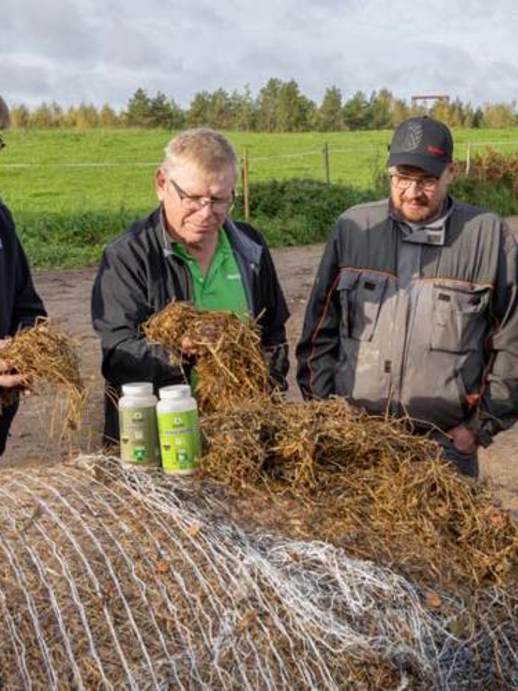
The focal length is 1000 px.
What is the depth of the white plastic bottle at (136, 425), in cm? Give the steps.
Opposite edges: (136, 382), (140, 466)
True size ≈ 23.8 cm
Apparent size = √((140 - 136)² + (466 - 382)²) = 84 px
Depth = focal length · true size / apparent size = 1000 · 23.8 / 84 = 283.3 cm
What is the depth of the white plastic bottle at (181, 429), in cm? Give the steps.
Opposite edges: (176, 384), (180, 474)
True size ≈ 25.2 cm
Apparent size = √((180 - 176)² + (474 - 384)²) = 90 px
Depth = focal length · true size / apparent size = 1000 · 25.2 / 90 = 280.0 cm
